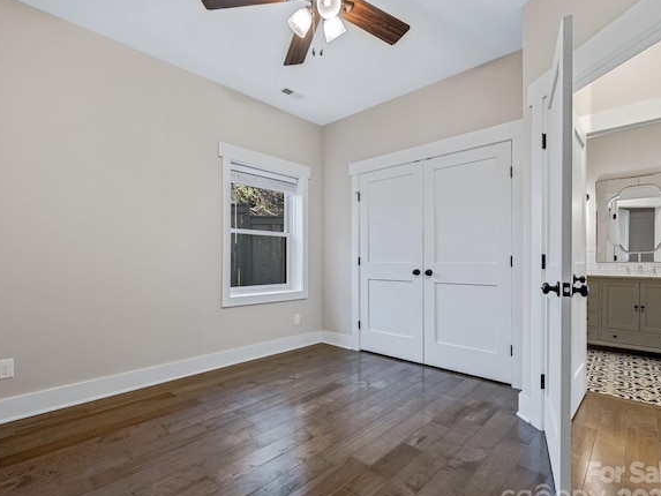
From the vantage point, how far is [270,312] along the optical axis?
3771 mm

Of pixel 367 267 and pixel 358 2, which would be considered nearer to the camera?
pixel 358 2

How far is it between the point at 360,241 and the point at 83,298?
102 inches

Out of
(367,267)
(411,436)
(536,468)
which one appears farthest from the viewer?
(367,267)

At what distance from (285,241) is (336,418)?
7.63ft

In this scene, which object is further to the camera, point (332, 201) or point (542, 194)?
point (332, 201)

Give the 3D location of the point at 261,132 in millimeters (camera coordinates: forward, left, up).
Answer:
(3734, 743, 1247)

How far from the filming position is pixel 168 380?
117 inches

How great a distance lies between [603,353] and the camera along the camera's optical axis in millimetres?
3881

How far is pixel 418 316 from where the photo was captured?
341cm

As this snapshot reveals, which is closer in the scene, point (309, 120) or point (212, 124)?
point (212, 124)

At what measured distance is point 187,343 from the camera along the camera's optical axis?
312 cm

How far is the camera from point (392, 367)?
3277 millimetres

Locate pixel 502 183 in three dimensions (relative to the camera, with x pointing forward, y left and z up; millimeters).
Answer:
(2863, -1437, 534)

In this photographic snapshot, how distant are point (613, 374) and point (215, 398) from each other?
3.52 metres

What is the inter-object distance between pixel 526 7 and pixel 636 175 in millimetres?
3047

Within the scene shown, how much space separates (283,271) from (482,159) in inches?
96.5

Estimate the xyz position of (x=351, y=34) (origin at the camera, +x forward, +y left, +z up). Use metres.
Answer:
(2.60, -0.16, 1.60)

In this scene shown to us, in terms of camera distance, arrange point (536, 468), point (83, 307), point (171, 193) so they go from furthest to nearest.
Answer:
point (171, 193)
point (83, 307)
point (536, 468)

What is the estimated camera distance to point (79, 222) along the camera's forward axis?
2547 mm

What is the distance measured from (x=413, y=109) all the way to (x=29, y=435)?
393 cm

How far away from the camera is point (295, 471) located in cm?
168

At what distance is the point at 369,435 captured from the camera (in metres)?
2.01
